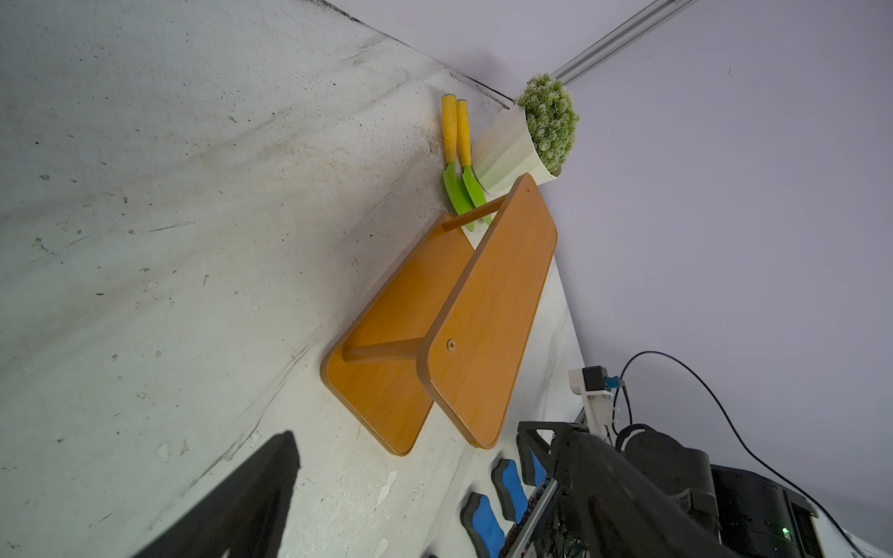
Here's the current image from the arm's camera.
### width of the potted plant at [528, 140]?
12.9 centimeters

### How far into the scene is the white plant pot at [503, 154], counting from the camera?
52.2 centimeters

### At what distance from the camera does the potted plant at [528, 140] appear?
48.7 centimeters

